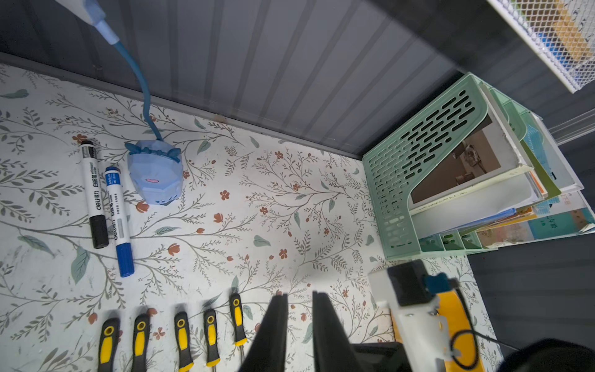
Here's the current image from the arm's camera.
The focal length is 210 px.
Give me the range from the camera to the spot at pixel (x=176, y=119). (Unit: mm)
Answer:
375 millimetres
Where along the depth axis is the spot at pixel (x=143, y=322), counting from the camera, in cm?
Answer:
24.4 centimetres
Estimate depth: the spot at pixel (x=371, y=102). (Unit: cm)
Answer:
43.5 centimetres
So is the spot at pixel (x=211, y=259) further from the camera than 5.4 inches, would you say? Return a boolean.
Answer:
true
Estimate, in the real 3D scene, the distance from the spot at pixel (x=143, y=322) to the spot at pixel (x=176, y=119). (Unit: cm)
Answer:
29.6 centimetres
